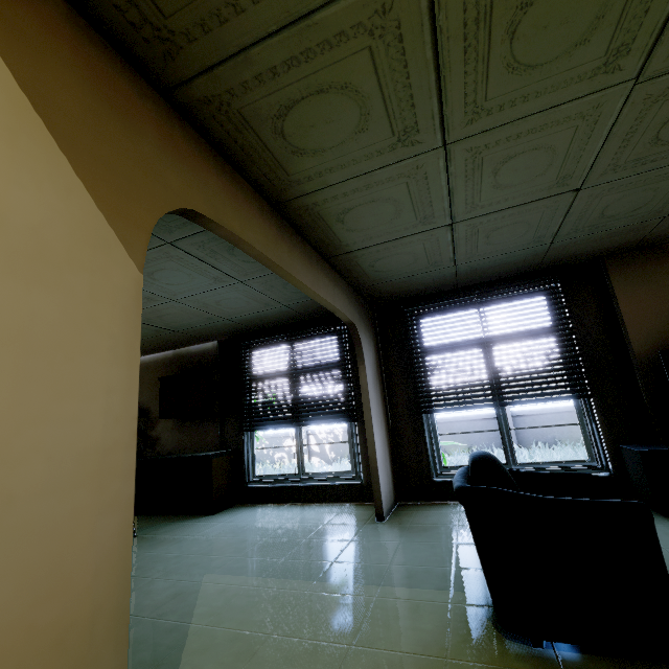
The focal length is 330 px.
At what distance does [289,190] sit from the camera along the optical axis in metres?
2.40

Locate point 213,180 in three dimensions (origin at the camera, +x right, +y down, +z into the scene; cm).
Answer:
(-69, -88, 192)

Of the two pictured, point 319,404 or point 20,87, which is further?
point 319,404

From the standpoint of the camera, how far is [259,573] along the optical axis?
2816 millimetres

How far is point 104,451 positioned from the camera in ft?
3.55

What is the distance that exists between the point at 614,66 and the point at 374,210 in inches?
61.0

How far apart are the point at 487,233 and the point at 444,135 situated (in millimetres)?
1476

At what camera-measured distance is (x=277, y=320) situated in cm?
538

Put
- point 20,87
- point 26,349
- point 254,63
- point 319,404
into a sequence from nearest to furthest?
point 26,349 → point 20,87 → point 254,63 → point 319,404

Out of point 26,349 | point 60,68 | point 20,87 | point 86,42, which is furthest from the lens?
point 86,42

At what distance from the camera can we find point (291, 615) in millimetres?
2156

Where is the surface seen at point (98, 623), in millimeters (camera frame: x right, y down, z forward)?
(-692, 848, 982)

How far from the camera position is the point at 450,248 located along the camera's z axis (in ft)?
11.6

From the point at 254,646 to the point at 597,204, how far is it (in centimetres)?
419

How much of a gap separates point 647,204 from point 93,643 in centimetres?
464

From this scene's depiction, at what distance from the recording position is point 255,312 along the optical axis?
4.87m

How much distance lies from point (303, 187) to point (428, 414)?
3.44m

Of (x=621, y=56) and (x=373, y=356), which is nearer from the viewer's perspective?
(x=621, y=56)

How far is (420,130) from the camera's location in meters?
2.00

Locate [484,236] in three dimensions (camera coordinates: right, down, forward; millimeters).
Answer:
(1506, -982, 3359)

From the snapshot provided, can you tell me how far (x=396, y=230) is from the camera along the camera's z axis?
3.07 m

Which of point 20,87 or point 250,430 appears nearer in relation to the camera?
point 20,87

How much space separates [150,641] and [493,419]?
9.81 m
